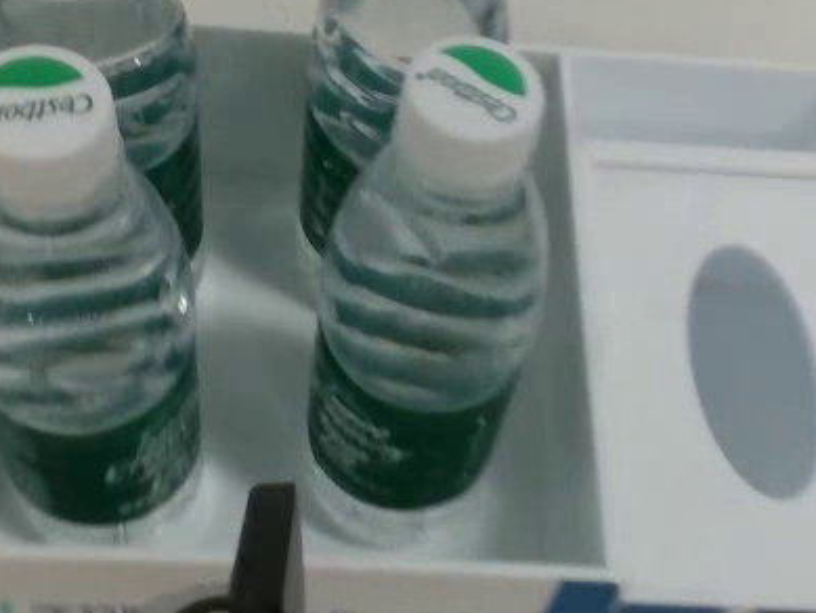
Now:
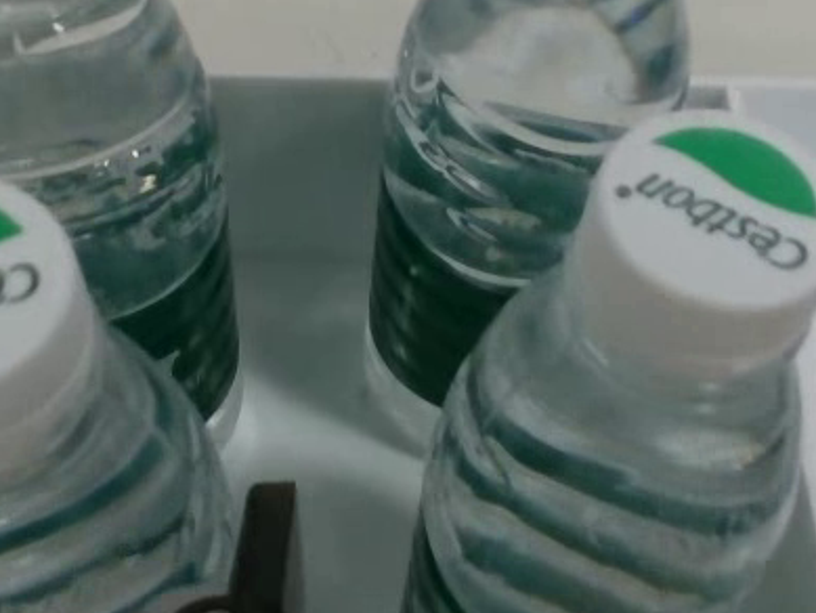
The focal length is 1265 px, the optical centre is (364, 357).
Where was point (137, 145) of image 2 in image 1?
[139, 55]
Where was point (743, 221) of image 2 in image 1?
[483, 95]
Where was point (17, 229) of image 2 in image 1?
[81, 76]
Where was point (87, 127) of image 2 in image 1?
[110, 41]
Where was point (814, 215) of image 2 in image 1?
[522, 94]
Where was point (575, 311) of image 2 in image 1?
[398, 151]
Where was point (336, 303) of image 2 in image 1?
[279, 207]
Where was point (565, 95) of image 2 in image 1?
[421, 39]
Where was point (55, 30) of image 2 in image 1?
out of view
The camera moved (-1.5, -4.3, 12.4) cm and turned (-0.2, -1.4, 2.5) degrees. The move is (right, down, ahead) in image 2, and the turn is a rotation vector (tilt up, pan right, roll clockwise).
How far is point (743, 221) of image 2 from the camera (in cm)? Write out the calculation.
Match in image 1: (483, 95)
Lens distortion: small
Without the rotation = (483, 95) rotated by (0.2, 1.4, -2.5) degrees = (503, 84)
Shift in x = 503 - 743 = -240 px
Pixels from centre = 503 - 364 = 139 px
Depth = (focal length × move right - pixels from centre × move ahead) / shift = (1265 × (-1.5) - 139 × 12.4) / (-240) = (-1897.5 - 1723.6) / (-240) = -3621.1 / (-240) = 15.1 cm
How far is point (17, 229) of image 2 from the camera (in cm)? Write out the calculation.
Match in image 1: (81, 76)
Lens distortion: small
Without the rotation = (81, 76) rotated by (0.2, 1.4, -2.5) degrees = (101, 85)
Shift in y = 85 - 229 = -144 px
Pixels from centre = 85 - 357 = -272 px
Depth = (focal length × move down - pixels from centre × move ahead) / shift = (1265 × (-4.3) - (-272) × 12.4) / (-144) = (-5439.5 - (-3372.8)) / (-144) = -2066.7 / (-144) = 14.4 cm
